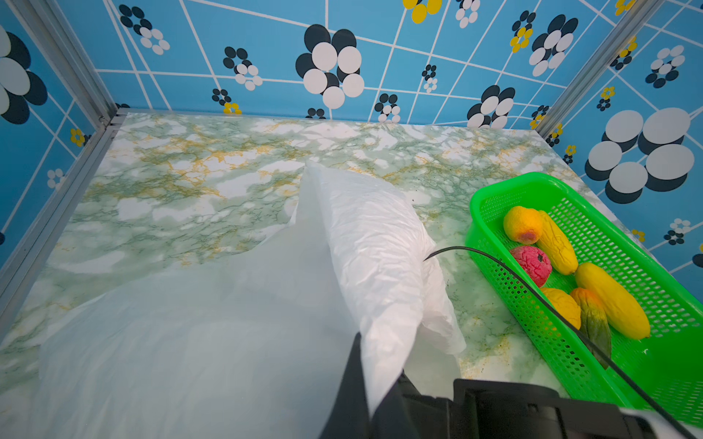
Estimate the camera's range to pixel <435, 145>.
Approx. 0.643 m.
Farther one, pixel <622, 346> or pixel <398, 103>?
Pixel <398, 103>.
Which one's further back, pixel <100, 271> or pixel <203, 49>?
Pixel <203, 49>.
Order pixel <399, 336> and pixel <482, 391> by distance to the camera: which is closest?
Pixel <399, 336>.
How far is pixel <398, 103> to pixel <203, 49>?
Approx. 0.446 m.
